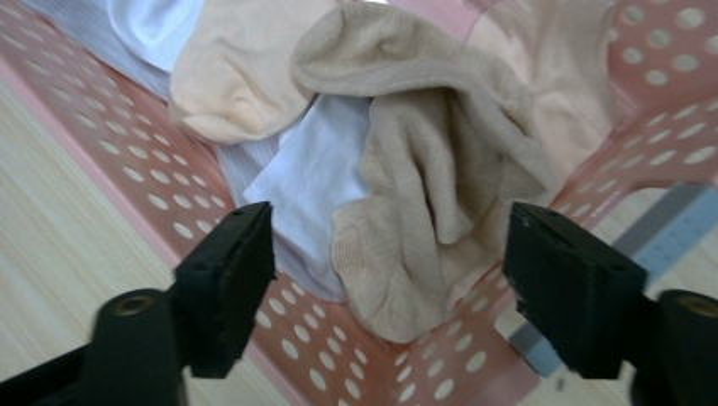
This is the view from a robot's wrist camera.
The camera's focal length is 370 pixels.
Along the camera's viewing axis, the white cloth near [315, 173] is 18.1 centimeters out.
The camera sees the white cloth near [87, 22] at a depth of 19.8 centimeters.
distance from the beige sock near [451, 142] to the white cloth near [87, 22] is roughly 20.4 centimeters
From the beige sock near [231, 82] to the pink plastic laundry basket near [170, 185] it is 6.2 centimeters.
